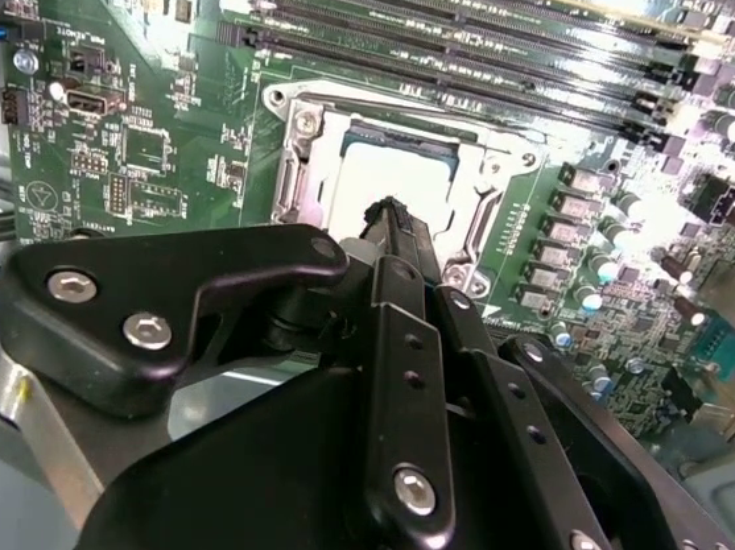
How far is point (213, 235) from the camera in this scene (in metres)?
0.100

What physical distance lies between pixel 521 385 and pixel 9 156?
8.05 inches

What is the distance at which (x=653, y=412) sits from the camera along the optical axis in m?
0.253

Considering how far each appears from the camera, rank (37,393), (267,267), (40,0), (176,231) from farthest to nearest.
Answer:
(176,231), (40,0), (267,267), (37,393)

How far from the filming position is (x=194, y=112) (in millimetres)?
188

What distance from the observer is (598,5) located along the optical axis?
0.560 ft

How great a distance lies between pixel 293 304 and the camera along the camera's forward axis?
4.30 inches

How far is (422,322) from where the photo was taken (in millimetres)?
104

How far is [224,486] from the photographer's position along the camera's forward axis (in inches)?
2.50

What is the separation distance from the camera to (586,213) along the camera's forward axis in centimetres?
20.5

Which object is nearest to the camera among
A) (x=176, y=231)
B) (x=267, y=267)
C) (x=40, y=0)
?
(x=267, y=267)

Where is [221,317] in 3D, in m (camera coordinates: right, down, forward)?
(-0.027, 0.008, 0.096)

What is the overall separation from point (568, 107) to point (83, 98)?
6.59 inches

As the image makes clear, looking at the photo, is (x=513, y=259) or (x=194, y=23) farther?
(x=513, y=259)

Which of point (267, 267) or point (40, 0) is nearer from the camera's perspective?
point (267, 267)

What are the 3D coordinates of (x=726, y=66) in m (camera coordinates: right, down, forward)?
(0.125, -0.072, 0.181)

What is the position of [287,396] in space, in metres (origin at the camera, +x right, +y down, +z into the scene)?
(-0.013, 0.019, 0.082)

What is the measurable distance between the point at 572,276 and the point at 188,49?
172mm

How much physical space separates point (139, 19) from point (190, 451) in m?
0.164

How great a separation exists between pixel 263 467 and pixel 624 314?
8.00 inches

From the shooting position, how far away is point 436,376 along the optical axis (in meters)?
0.089

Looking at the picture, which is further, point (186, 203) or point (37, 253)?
point (186, 203)

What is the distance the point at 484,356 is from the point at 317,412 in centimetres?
3.8
